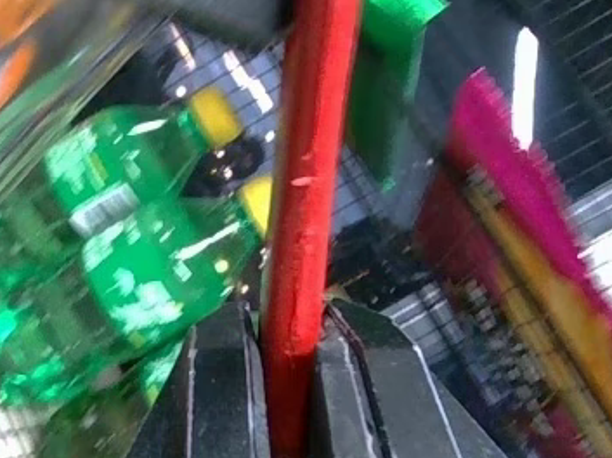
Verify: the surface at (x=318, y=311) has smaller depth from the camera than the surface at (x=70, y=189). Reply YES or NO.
YES
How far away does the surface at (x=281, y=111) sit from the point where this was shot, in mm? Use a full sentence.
Looking through the camera, the surface at (x=281, y=111) is about 76mm away.
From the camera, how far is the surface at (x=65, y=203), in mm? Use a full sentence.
From where the picture was taken, the surface at (x=65, y=203) is about 316mm away.
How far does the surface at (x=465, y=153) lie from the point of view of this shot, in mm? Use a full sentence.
The estimated depth of the surface at (x=465, y=153) from the camera is 206mm.
